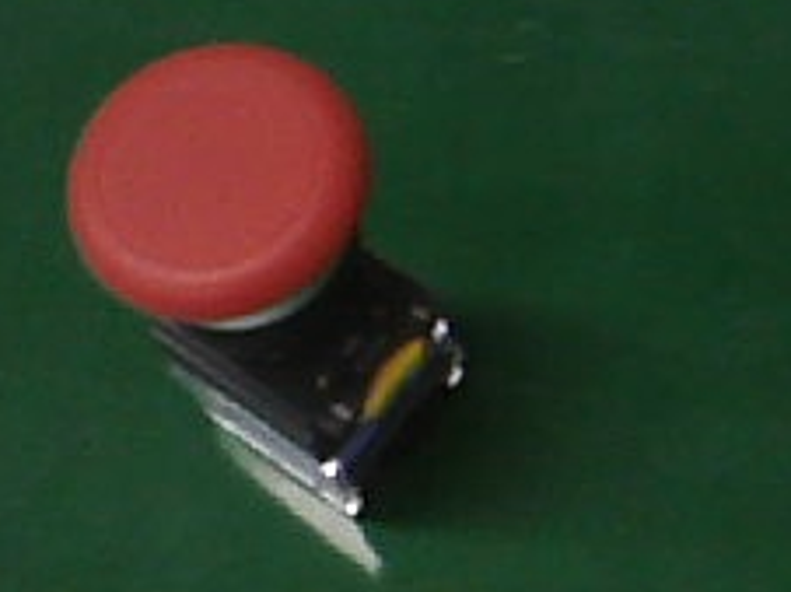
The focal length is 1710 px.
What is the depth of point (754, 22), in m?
0.28
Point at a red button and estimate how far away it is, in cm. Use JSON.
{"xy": [222, 159], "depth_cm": 20.1}
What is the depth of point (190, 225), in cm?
19.8
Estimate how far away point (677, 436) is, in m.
0.26
